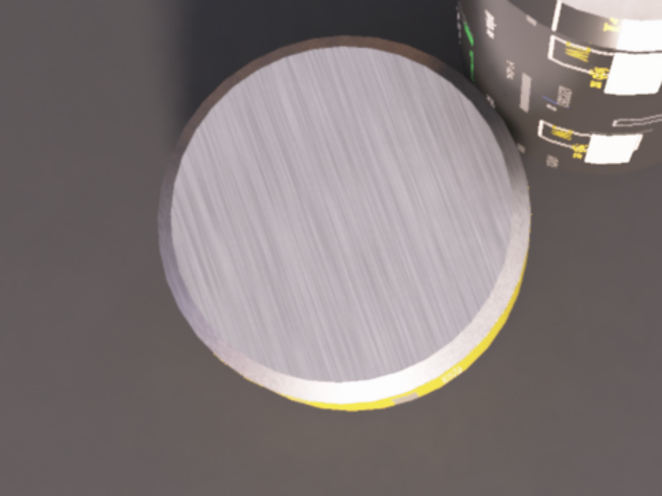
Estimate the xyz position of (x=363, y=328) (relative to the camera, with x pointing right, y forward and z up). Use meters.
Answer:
(0.007, 0.298, -0.018)

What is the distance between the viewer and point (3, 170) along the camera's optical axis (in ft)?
1.153

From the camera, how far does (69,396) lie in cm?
33.9

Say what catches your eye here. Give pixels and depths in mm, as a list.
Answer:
- can (346,222): 303 mm

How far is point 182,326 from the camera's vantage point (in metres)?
0.339

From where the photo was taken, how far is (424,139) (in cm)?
30.4

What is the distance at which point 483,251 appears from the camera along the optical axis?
29.8cm

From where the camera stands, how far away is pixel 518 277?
30.0cm

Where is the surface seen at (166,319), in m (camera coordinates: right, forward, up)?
(-0.041, 0.340, -0.018)

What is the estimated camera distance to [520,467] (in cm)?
32.3

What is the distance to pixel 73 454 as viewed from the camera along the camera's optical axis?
336mm
